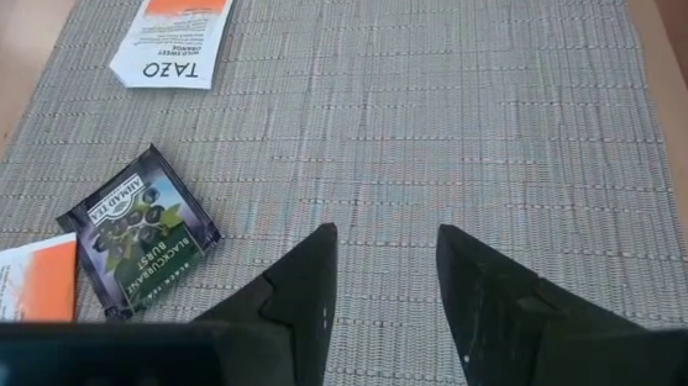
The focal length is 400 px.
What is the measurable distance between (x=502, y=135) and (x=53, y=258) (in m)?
0.23

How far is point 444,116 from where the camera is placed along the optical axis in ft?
0.66

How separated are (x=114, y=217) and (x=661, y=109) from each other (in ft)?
0.89

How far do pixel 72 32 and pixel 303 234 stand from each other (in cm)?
22.9

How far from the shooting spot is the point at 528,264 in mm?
167

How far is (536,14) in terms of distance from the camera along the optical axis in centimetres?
21.7

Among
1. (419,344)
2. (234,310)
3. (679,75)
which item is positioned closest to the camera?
(234,310)

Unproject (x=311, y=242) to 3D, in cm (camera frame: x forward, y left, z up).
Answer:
(9.5, 0.7, -1.2)

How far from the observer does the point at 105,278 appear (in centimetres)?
19.1

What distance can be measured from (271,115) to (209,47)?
0.06 meters

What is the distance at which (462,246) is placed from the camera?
0.09m

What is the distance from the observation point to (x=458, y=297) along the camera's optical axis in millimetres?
91

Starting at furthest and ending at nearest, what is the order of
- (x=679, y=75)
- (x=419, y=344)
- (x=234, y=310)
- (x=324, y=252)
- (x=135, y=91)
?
(x=135, y=91) > (x=679, y=75) > (x=419, y=344) > (x=324, y=252) > (x=234, y=310)

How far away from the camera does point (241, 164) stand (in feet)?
0.69

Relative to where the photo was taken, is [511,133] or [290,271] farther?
[511,133]

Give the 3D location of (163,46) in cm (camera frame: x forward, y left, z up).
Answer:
(24.1, 10.8, 8.8)

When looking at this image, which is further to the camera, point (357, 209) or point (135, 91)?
point (135, 91)

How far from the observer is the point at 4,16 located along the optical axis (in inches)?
11.69

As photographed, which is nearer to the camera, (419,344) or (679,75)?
(419,344)

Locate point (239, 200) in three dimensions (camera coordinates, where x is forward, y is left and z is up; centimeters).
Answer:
(20.1, 5.2, -0.4)

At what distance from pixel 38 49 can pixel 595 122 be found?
1.132 ft

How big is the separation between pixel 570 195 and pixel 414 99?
0.09 metres

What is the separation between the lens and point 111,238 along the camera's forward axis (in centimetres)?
19.9
